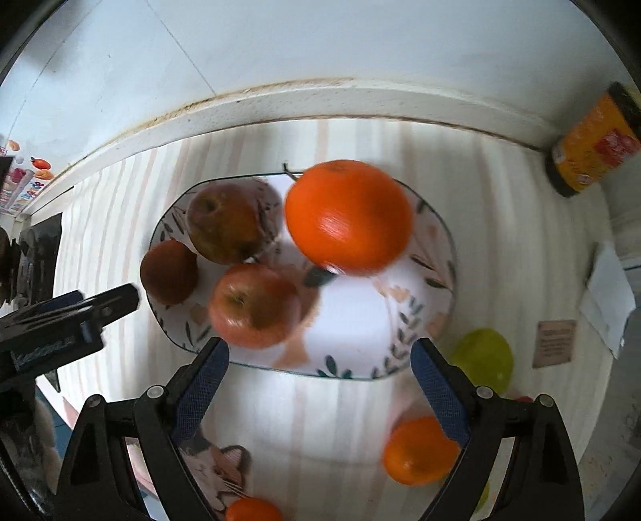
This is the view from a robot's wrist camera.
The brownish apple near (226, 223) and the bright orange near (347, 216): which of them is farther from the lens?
The brownish apple.

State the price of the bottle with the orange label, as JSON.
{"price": null, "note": "can't tell from the photo"}

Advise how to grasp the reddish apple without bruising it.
Grip gently around its sides.

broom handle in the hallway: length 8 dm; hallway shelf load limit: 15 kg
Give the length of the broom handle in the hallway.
The broom handle in the hallway is 8 dm long.

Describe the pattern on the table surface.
Soft, pale stripes.

